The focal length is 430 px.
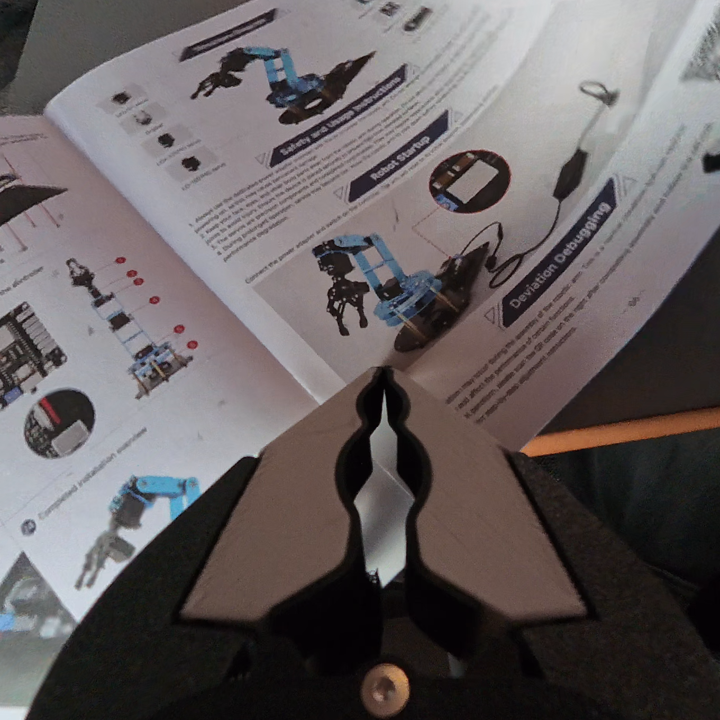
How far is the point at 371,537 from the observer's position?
0.428ft

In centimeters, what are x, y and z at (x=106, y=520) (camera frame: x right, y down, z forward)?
(-7.9, 5.2, 13.5)

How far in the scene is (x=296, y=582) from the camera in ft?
0.213

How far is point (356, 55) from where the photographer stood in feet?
0.806

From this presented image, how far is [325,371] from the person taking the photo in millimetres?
155

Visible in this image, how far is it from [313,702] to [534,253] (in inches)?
6.62

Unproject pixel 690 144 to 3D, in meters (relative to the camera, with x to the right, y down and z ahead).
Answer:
(0.136, -0.087, 0.177)

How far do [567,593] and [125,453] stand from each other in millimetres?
140

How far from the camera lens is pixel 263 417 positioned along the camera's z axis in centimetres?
14.9

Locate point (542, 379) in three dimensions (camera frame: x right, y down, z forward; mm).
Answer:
(65, 7, 145)

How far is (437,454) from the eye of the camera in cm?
9.3

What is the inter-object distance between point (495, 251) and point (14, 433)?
0.189 m

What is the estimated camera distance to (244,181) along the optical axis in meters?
0.206

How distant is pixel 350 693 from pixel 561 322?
14.3 cm

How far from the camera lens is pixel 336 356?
0.158 metres

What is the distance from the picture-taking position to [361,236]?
0.185 m
